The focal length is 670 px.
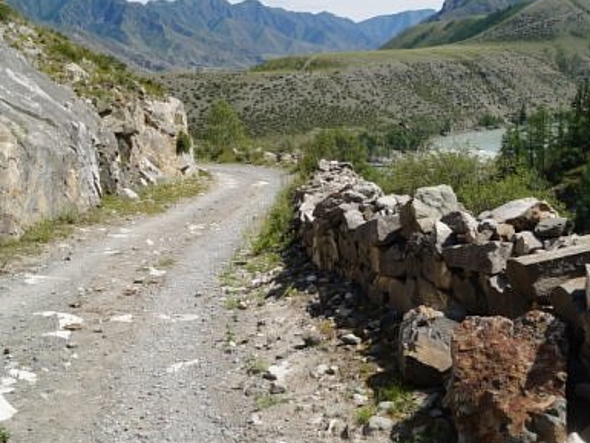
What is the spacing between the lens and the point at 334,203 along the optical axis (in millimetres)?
13488

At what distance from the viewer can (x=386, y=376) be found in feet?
26.6

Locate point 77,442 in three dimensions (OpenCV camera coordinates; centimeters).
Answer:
(-218, 223, 703)

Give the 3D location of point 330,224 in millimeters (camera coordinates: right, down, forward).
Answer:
(681, 59, 12834)

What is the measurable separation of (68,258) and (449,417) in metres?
10.9

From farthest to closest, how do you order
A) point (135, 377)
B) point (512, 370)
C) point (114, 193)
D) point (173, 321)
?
point (114, 193) → point (173, 321) → point (135, 377) → point (512, 370)

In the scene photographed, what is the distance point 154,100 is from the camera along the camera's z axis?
36355 mm

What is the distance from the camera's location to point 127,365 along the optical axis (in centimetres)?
914

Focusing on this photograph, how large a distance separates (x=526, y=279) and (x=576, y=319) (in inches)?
34.0

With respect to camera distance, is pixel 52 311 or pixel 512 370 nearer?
pixel 512 370

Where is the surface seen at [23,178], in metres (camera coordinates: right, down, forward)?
(-6.85, -1.08, 17.98)

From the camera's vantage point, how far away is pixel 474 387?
6259 millimetres

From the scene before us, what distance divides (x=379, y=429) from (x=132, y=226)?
14386 millimetres

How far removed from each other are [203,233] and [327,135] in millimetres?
12010

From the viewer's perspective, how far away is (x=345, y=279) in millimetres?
11969

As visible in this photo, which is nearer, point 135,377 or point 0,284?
point 135,377

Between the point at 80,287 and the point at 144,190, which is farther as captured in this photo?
the point at 144,190

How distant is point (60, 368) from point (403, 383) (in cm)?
444

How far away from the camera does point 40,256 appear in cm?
1542

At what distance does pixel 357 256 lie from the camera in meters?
11.3

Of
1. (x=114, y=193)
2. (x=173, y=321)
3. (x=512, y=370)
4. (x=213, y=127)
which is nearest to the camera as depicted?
(x=512, y=370)

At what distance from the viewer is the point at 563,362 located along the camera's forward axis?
19.6 ft

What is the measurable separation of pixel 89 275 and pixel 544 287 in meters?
9.72
